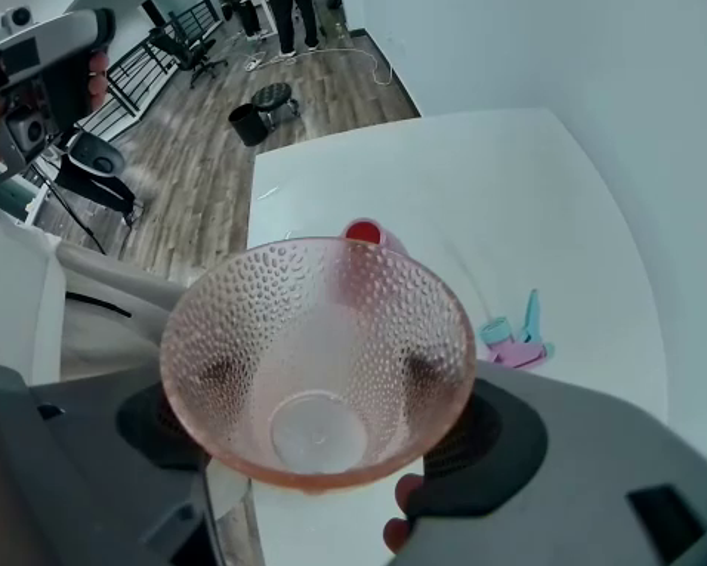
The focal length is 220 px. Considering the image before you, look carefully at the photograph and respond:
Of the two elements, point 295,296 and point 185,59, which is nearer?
point 295,296

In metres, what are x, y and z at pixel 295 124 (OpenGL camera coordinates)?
(-0.431, 1.218, -1.426)

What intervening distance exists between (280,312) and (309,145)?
36.4cm

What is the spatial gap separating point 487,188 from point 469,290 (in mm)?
154

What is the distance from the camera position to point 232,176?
1.37 meters

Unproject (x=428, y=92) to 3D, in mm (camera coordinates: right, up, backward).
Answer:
(451, 1022, -955)

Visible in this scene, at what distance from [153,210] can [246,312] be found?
223.1cm

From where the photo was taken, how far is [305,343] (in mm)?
95

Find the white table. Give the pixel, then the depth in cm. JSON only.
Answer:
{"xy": [475, 195], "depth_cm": 28.6}

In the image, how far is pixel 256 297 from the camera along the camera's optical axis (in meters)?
0.09

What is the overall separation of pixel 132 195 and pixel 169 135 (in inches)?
38.67

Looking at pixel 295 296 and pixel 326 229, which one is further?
pixel 326 229

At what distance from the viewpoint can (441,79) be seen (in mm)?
768

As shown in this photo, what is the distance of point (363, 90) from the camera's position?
1442mm

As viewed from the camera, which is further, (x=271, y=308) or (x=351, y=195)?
(x=351, y=195)

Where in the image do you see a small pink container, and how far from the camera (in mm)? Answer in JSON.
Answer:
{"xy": [364, 234], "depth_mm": 132}

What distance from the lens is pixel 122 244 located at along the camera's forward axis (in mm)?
1390

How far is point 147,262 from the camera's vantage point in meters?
1.29

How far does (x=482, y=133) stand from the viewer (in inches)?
12.17
